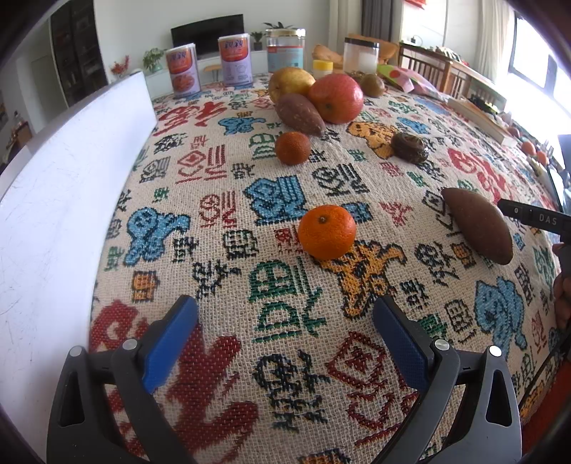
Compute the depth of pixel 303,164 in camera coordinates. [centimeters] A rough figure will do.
19cm
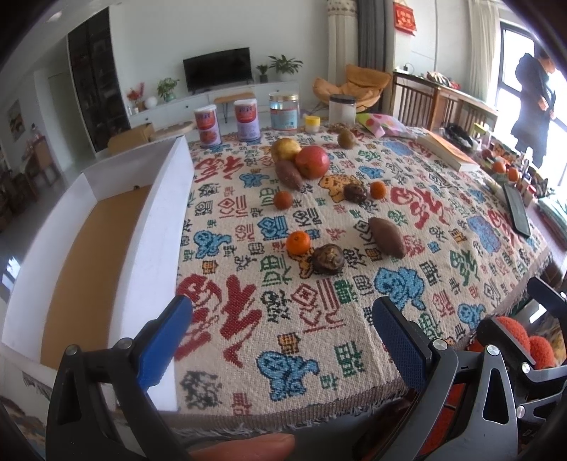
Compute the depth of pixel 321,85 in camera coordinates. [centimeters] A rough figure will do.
181cm
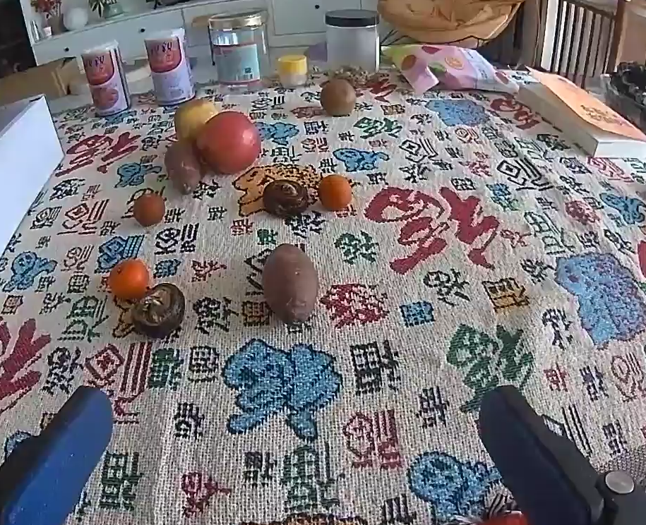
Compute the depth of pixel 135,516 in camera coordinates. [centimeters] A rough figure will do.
19cm
